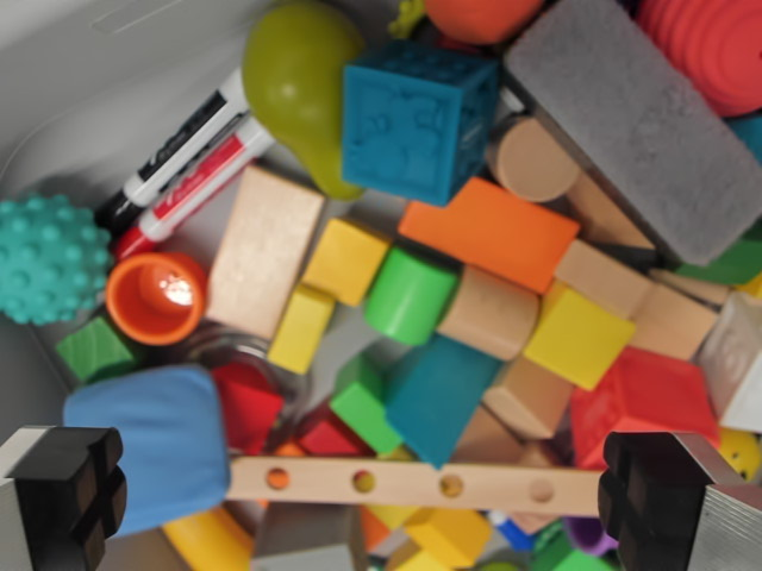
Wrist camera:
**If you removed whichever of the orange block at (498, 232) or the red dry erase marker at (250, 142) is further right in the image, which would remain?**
the red dry erase marker

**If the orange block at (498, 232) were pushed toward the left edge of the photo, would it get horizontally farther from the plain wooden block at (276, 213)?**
no

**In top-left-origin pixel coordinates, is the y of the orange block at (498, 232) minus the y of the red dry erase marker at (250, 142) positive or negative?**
positive

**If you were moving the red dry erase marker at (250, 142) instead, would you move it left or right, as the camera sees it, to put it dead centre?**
right

